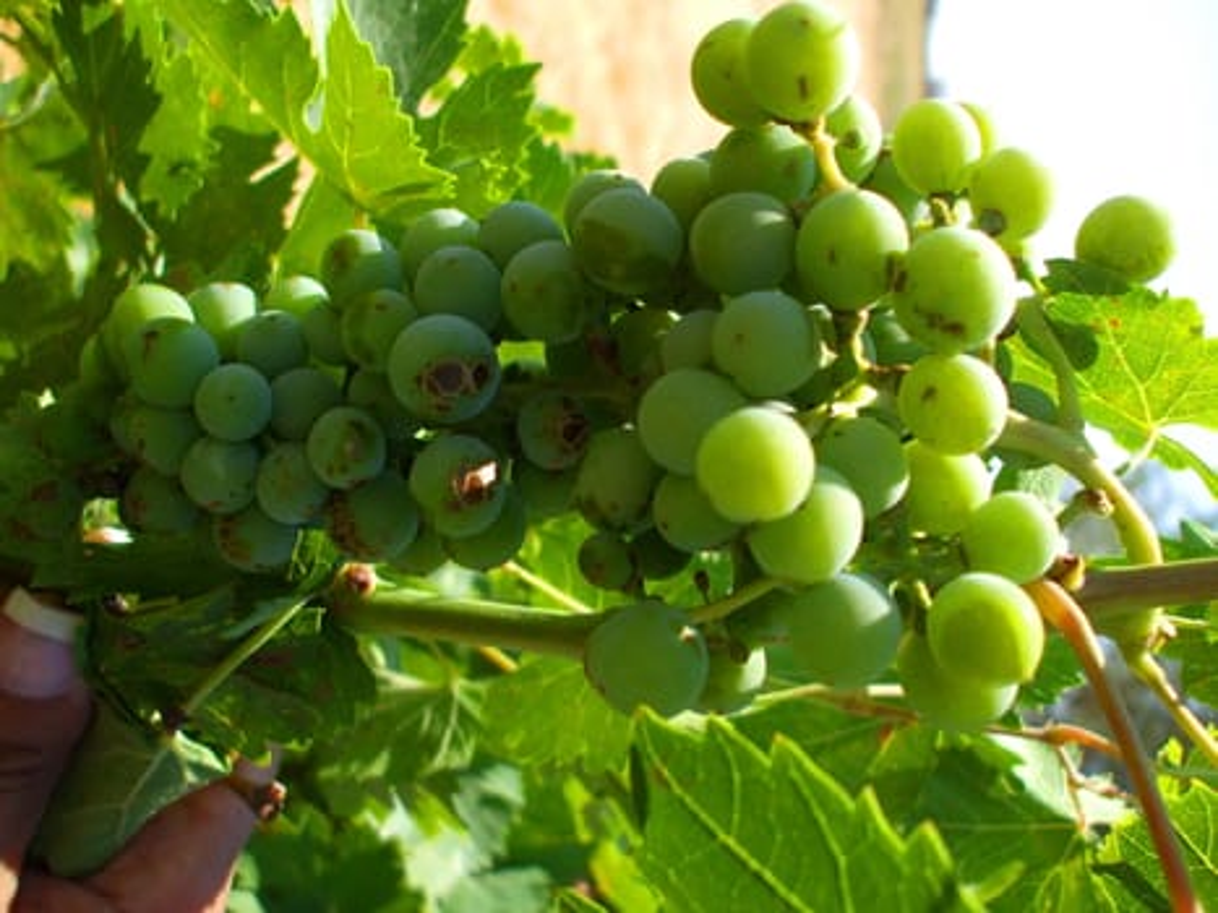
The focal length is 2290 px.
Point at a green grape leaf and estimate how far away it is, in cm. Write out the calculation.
Pixel: (116, 791)
Edges: (35, 856), (183, 736)
Apparent span = √((183 - 35)² + (856 - 736)²) = 191 px
Physical span ≈ 2.5 cm
Depth = focal length × physical span / apparent span = 2290 × 2.5 / 191 = 30.0 cm
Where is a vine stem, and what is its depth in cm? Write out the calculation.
Pixel: (238, 658)
Edges: (181, 713), (306, 601)
Apparent span = √((306 - 181)² + (713 - 601)²) = 168 px
Physical span ≈ 2.1 cm
Depth = focal length × physical span / apparent span = 2290 × 2.1 / 168 = 28.6 cm
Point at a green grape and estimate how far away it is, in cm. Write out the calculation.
Pixel: (955, 290)
Edges: (937, 350), (971, 230)
Apparent span = √((971 - 937)² + (350 - 230)²) = 125 px
Physical span ≈ 1.3 cm
Depth = focal length × physical span / apparent span = 2290 × 1.3 / 125 = 23.8 cm
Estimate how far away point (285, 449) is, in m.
0.261
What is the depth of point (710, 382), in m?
0.240
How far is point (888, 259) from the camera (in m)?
0.242
